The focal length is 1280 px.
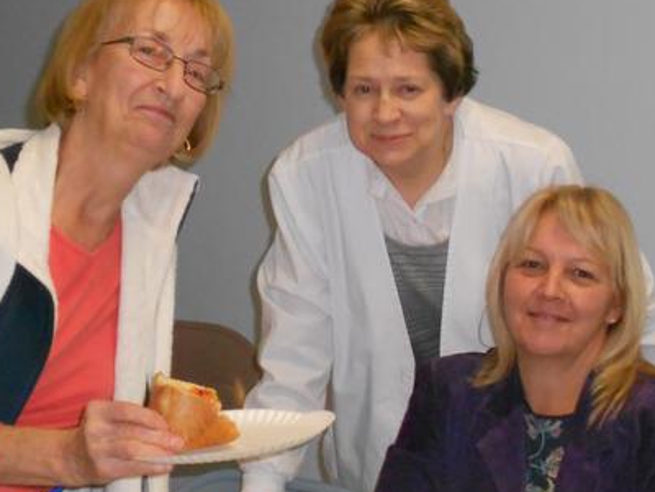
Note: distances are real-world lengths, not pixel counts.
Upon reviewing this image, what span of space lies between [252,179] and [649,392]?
2198 millimetres

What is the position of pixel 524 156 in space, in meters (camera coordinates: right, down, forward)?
(0.40, -0.18, 2.55)

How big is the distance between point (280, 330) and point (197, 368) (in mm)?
857

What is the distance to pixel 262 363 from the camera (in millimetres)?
2654

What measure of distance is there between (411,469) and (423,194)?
26.6 inches

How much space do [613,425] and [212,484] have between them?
0.91 m

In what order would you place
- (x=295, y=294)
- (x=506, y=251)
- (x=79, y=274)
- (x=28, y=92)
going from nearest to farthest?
(x=79, y=274)
(x=506, y=251)
(x=295, y=294)
(x=28, y=92)

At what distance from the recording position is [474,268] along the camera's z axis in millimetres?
2588

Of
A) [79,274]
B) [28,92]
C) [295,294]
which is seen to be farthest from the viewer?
[28,92]

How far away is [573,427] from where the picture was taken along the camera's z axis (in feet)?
6.82

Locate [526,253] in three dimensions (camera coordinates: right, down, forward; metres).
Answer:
(0.34, 0.01, 2.19)

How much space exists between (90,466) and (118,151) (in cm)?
57

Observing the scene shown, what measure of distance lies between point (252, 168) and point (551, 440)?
2142 millimetres

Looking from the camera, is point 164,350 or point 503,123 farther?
point 503,123

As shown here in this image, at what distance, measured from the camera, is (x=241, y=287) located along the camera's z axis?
4167 mm

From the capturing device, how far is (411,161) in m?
2.52

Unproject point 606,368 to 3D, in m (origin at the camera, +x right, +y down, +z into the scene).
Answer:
(0.46, 0.20, 2.11)

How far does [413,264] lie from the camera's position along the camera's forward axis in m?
2.67

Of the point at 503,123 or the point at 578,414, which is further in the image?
the point at 503,123

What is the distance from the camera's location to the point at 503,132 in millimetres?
2602

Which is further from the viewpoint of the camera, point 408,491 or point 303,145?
point 303,145

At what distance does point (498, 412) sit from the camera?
2147 millimetres

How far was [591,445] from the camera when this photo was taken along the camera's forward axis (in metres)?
2.03
